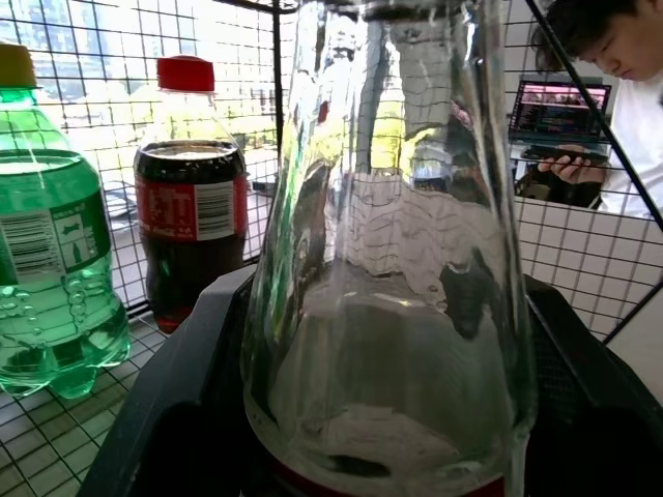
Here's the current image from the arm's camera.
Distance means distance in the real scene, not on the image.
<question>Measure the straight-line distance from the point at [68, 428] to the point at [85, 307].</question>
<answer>Approx. 5.8 centimeters.</answer>
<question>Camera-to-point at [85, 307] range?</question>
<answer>Approx. 20.1 centimeters.</answer>
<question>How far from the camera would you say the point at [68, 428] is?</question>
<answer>Approx. 19.4 centimeters.</answer>
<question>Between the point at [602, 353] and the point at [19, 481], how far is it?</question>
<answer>Approx. 21.5 centimeters.</answer>
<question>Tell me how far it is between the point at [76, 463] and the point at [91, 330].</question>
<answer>Approx. 6.2 centimeters.</answer>
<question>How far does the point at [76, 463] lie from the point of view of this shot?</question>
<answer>Approx. 17.5 centimeters.</answer>
